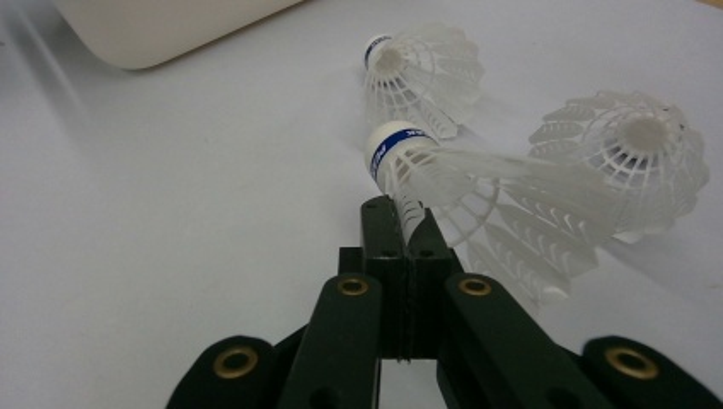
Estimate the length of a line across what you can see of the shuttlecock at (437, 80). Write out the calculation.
Actual size ≈ 6.4 cm
Edge pixels: (365, 80), (478, 80)
Size in pixels = 478 - 365 = 113 px
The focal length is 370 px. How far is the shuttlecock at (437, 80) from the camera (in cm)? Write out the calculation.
Depth = focal length × actual size / size in pixels = 370 × 6.4 / 113 = 21.0 cm
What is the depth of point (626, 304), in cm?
14.7
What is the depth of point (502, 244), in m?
0.13
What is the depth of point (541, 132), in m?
0.17
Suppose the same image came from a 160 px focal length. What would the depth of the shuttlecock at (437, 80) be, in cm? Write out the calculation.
Depth = focal length × actual size / size in pixels = 160 × 6.4 / 113 = 9.1 cm
